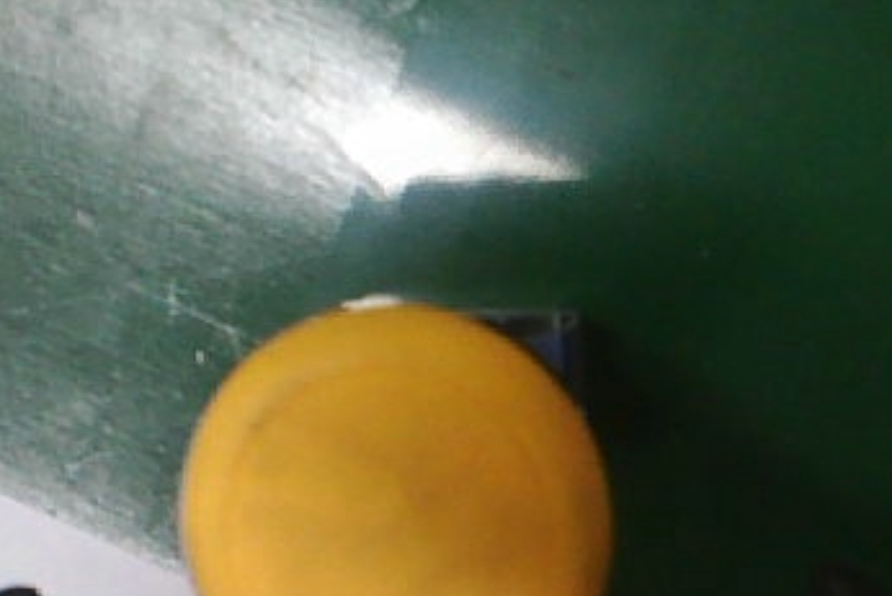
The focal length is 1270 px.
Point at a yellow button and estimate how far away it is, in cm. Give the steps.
Location: (395, 504)
Opposite edges: (181, 521), (609, 521)
Size in the image = 609 - 181 = 428 px
True size: about 4.1 cm
Distance = focal length * true size / size in the image = 1270 * 4.1 / 428 = 12.2 cm
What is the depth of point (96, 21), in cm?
18.4
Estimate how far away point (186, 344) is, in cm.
18.5
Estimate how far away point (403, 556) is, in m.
0.115
